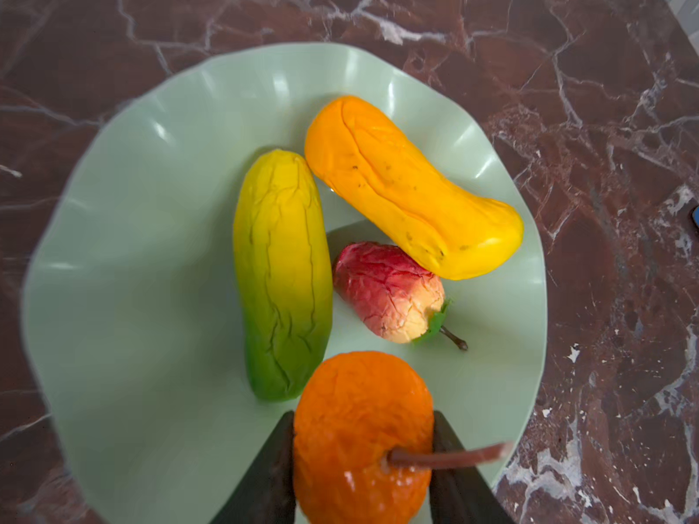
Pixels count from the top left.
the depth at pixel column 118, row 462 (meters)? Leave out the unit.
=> 0.108
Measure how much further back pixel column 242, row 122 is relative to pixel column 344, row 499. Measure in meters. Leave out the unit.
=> 0.088
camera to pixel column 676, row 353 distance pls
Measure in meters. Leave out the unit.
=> 0.244
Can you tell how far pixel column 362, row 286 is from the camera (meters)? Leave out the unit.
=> 0.162
